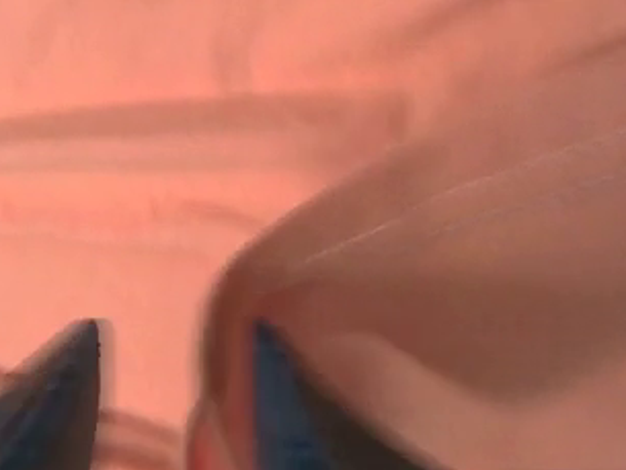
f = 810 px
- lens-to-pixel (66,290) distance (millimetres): 242
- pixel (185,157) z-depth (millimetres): 202
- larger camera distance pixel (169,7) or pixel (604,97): pixel (169,7)
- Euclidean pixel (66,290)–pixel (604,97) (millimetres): 162
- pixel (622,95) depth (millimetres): 148
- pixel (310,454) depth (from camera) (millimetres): 85
